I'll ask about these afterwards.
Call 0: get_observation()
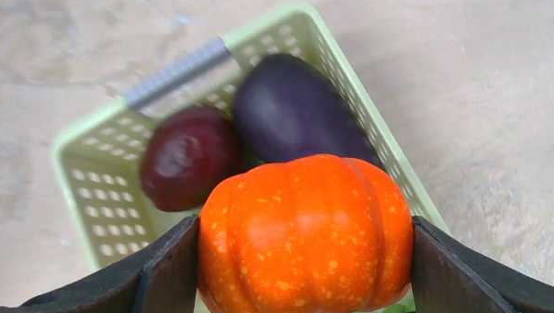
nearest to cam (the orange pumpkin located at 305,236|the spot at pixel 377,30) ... The orange pumpkin located at 305,236.
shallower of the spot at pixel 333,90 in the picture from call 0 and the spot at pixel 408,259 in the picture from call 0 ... The spot at pixel 408,259 in the picture from call 0.
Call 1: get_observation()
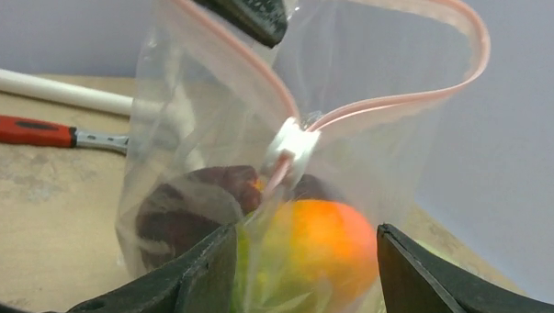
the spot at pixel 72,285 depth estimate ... 336 mm.
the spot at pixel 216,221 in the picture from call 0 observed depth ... 129 mm.
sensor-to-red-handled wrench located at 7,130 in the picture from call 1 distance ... 434 mm.
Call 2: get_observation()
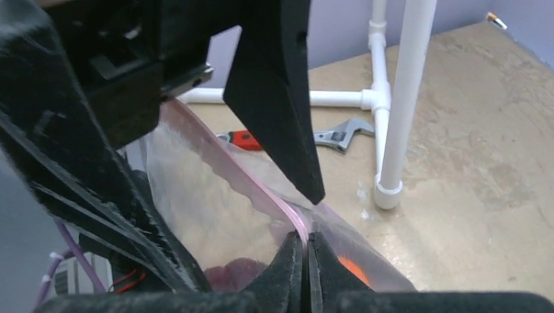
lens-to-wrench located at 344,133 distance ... 617 mm.
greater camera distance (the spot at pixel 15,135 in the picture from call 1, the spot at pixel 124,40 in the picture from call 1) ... The spot at pixel 124,40 in the picture from call 1.
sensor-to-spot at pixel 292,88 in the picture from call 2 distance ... 160 mm.
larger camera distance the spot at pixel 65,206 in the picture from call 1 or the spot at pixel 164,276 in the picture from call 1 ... The spot at pixel 65,206 in the picture from call 1.
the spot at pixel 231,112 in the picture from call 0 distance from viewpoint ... 314 mm.
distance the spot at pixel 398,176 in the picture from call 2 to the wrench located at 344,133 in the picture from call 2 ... 155 mm.
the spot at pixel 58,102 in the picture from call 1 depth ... 528 mm.
